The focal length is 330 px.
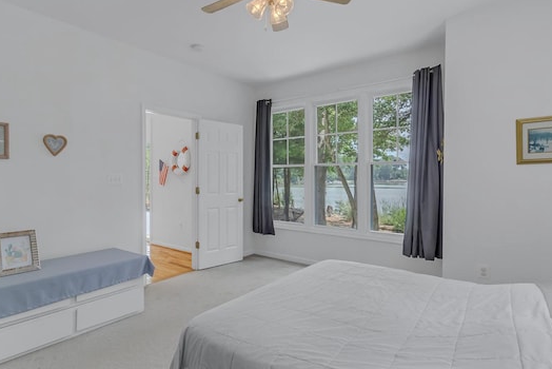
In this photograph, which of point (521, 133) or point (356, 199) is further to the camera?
point (356, 199)

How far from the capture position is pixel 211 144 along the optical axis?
14.7 ft

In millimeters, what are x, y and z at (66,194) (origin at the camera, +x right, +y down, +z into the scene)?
(-2030, 97, 3044)

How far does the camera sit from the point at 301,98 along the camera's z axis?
4.82 m

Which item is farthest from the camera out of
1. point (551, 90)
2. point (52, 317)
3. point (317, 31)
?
point (317, 31)

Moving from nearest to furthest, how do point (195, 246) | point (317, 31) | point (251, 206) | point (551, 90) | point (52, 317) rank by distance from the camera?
point (52, 317) → point (551, 90) → point (317, 31) → point (195, 246) → point (251, 206)

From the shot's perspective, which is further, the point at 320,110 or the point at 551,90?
the point at 320,110

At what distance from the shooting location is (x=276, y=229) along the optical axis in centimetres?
511

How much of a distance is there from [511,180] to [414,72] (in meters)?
1.60

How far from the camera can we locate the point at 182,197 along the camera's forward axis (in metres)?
5.48

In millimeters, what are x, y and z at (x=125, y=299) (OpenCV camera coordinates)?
(-1358, 1041, 2854)

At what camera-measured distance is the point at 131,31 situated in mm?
3212

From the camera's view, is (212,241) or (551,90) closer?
(551,90)

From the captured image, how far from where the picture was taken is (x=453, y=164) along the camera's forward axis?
10.5 ft

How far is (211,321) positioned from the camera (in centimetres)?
139

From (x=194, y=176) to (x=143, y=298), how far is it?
1.75 m

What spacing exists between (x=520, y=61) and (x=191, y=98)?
3460mm

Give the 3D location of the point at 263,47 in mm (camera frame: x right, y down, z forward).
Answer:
(-146, -1529, 3697)

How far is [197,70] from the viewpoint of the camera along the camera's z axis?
435 cm

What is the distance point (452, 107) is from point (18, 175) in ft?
13.0

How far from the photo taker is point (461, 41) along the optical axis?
313cm

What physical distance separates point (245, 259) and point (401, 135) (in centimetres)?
279

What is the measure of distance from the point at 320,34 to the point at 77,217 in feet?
10.0
